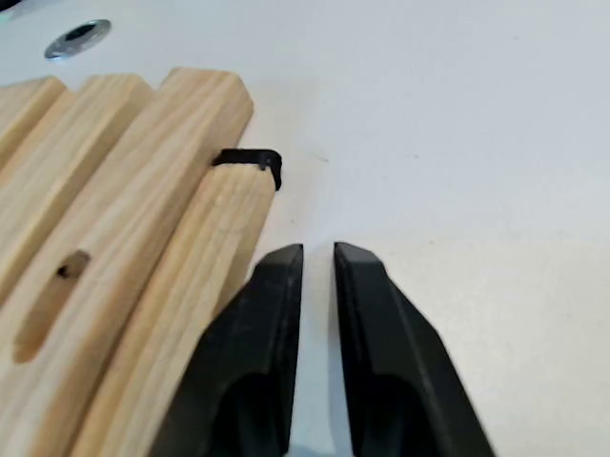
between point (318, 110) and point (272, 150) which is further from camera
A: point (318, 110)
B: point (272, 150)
A
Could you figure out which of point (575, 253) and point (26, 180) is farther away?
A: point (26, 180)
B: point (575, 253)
A
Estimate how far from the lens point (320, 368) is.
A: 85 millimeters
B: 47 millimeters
A
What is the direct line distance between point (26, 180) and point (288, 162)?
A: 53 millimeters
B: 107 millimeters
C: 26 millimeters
B
